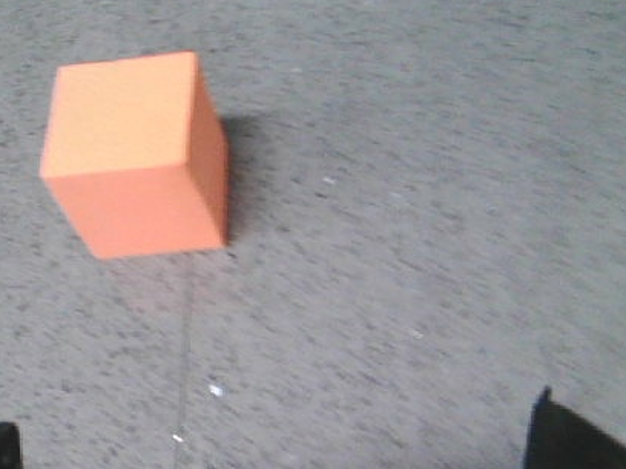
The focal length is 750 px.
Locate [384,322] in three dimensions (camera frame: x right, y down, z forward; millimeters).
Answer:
(29, 36, 308)

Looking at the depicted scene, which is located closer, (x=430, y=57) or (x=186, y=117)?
(x=186, y=117)

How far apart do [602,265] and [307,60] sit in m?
0.177

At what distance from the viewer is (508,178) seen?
34.2 cm

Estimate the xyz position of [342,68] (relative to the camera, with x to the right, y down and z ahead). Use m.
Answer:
(0.015, -0.084, 0.390)

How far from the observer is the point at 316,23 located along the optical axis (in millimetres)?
409

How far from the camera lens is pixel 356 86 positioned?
381 mm

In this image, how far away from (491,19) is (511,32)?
0.046 ft

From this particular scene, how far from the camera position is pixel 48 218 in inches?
14.00

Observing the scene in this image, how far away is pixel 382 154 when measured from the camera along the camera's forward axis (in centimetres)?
35.7

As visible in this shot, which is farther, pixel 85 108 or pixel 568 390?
pixel 85 108

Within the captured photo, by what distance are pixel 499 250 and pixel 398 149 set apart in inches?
2.73

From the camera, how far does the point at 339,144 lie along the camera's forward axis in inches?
14.26

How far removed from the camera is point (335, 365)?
0.300m

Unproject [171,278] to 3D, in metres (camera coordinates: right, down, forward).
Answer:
(-0.063, 0.019, 0.331)

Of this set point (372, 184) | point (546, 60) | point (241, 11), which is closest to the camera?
point (372, 184)

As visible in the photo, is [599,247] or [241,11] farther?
[241,11]

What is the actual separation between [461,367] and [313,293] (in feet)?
0.219

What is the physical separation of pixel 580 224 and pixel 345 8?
0.174 meters

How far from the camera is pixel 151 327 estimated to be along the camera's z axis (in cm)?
31.8

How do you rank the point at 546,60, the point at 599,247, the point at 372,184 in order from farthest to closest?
the point at 546,60 → the point at 372,184 → the point at 599,247

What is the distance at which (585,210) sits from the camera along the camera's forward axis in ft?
1.078

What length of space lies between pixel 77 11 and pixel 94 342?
217 millimetres
